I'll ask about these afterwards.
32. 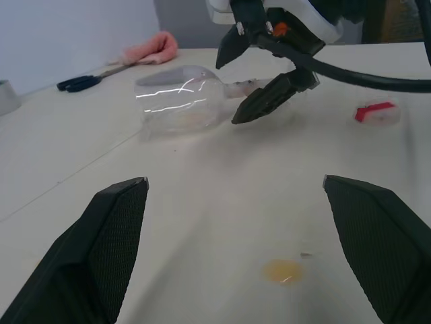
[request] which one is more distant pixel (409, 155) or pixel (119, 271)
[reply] pixel (409, 155)
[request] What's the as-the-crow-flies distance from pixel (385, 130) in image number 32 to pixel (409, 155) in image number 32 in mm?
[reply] 42
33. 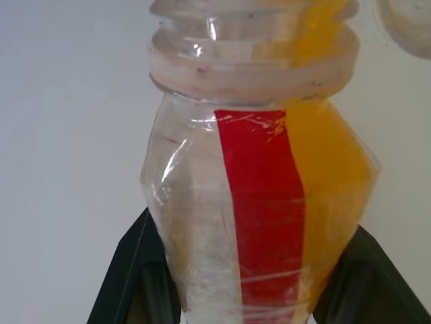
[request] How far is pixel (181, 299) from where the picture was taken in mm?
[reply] 69
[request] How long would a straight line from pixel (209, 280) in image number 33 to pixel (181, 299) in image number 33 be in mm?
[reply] 11
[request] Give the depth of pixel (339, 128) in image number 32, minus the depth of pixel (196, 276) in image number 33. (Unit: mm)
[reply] 197
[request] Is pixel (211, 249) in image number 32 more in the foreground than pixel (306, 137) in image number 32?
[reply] Yes.
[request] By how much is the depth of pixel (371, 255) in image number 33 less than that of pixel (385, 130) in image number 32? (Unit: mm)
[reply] 184
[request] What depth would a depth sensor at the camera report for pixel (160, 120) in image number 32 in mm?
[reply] 287
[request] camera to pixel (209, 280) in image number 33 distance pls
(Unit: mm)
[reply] 64
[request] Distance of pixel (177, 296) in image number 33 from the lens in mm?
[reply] 68
